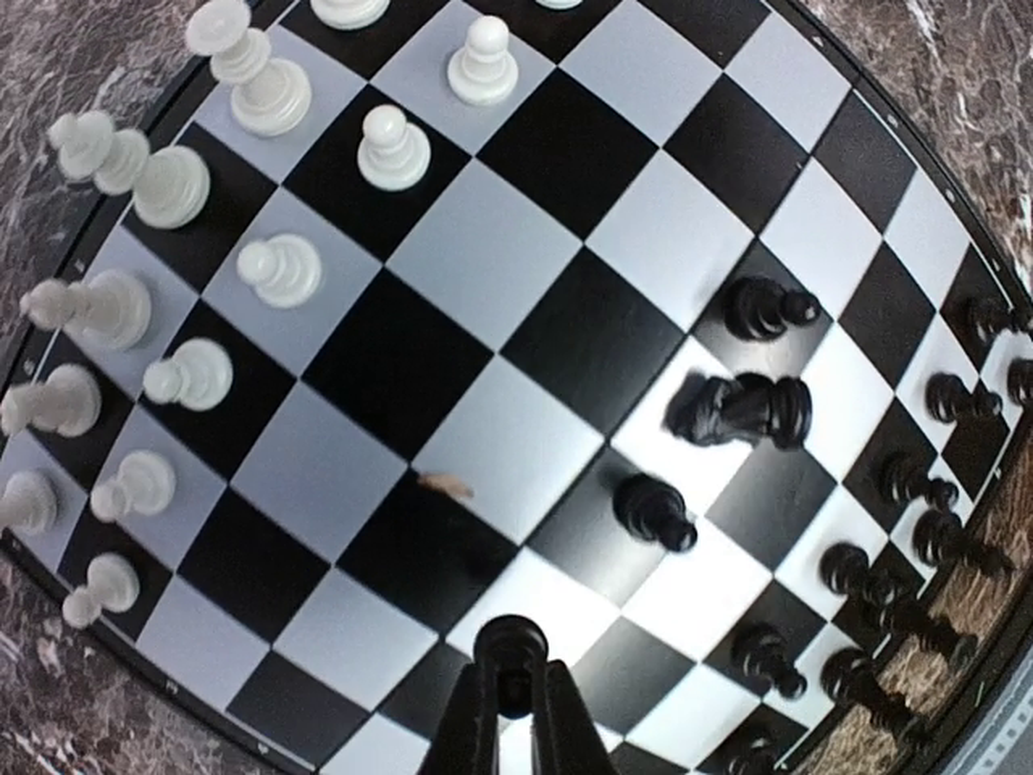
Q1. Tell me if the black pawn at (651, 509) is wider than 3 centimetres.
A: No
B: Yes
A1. A

